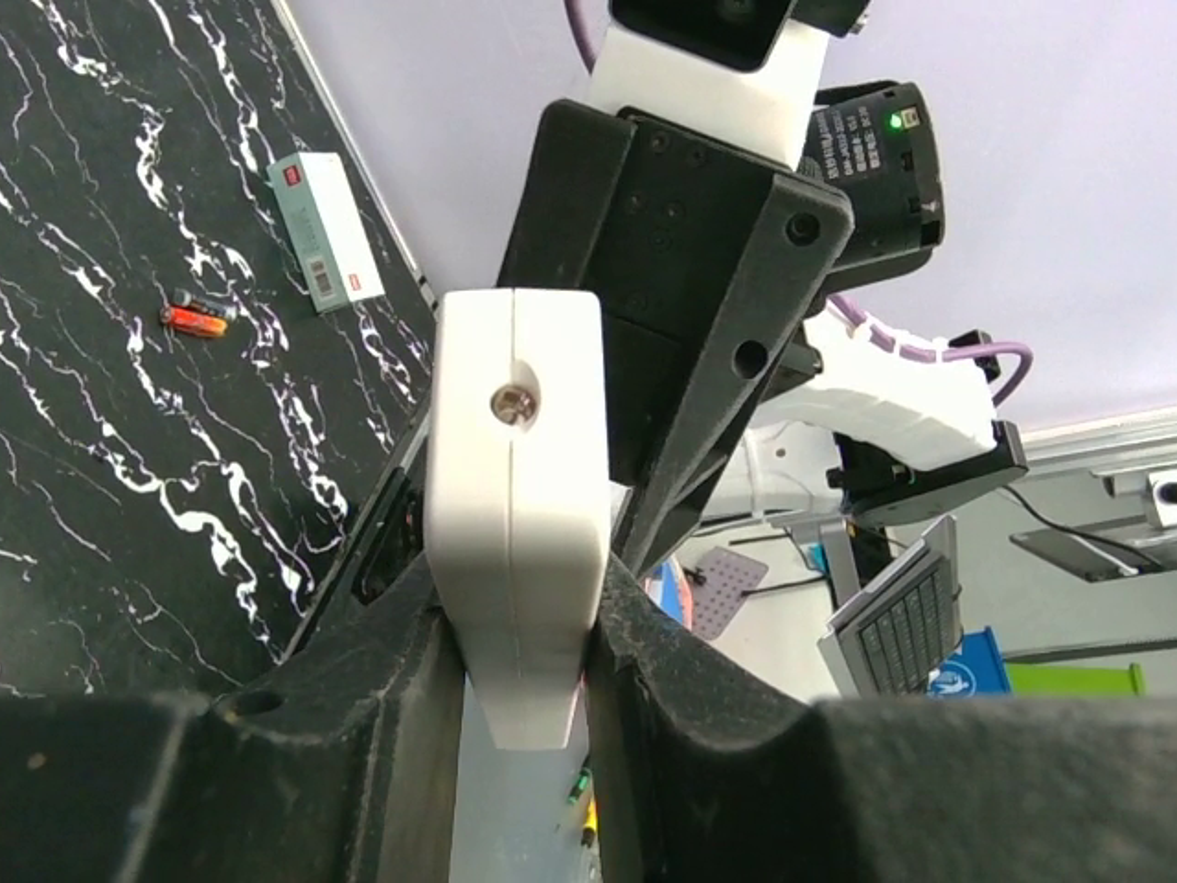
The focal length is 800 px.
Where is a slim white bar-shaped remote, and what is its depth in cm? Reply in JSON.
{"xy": [519, 449], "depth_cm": 8.8}
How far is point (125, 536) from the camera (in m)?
0.407
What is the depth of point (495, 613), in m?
0.101
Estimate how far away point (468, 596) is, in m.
0.096
